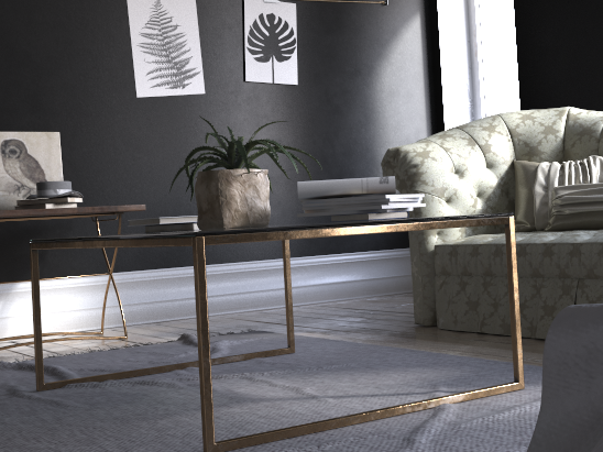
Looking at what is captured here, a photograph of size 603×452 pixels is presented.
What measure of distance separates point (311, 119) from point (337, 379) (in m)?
3.57

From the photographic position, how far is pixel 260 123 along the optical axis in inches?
260

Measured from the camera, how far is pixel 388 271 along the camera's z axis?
7.10m

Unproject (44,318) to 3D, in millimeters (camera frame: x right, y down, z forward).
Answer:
(-1473, 530, 5820)

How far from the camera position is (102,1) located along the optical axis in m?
6.07

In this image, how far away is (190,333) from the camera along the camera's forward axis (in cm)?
539

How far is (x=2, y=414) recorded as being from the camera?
3.30 m

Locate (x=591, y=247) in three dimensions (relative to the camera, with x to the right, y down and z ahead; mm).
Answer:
(1204, 93, 3973)

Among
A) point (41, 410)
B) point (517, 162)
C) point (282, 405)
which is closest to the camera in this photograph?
point (282, 405)

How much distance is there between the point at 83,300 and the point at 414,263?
83.0 inches

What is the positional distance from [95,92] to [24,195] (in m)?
0.88

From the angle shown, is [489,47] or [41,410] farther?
[489,47]

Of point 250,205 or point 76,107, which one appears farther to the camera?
point 76,107

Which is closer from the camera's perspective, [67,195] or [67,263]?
[67,195]

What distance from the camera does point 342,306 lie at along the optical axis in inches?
253

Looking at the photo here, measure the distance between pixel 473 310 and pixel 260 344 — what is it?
102 centimetres

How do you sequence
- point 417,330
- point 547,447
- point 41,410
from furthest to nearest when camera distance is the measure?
point 417,330, point 41,410, point 547,447

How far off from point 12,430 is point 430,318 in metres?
2.45

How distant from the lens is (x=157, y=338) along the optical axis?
5.28 meters

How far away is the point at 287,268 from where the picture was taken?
4.26 meters

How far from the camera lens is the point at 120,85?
612 centimetres

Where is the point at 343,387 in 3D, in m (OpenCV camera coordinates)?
(0.15, 0.55, 3.32)

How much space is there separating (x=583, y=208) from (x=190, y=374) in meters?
2.01
